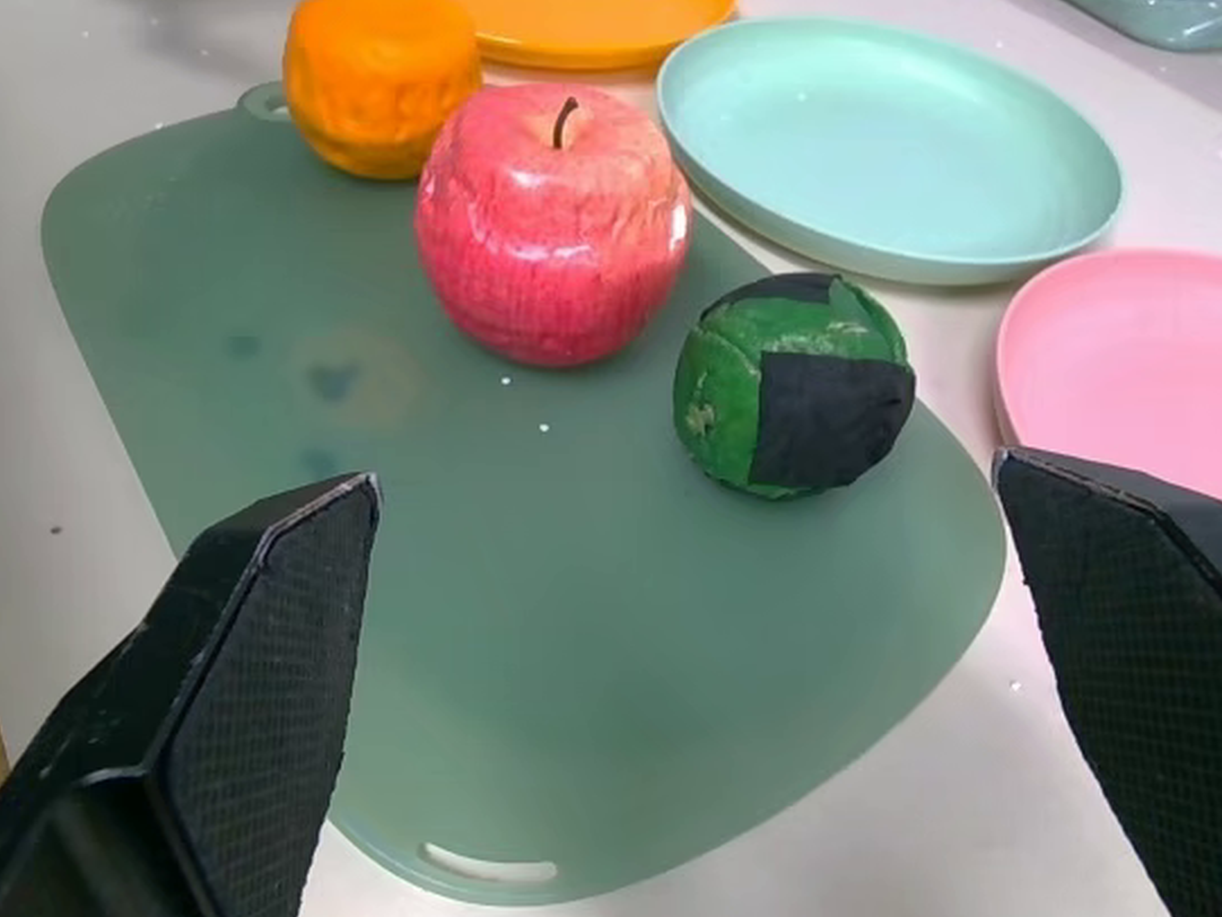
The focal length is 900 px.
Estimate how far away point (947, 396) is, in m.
0.291
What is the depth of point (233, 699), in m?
0.065
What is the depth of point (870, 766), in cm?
20.1
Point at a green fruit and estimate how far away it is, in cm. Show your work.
Location: (793, 382)
Edge pixels: (674, 386), (913, 386)
Span in pixels = 913 − 674 = 239 px
Physical span ≈ 5.9 cm
Depth = focal length × physical span ÷ span in pixels = 900 × 5.9 ÷ 239 = 22.2 cm
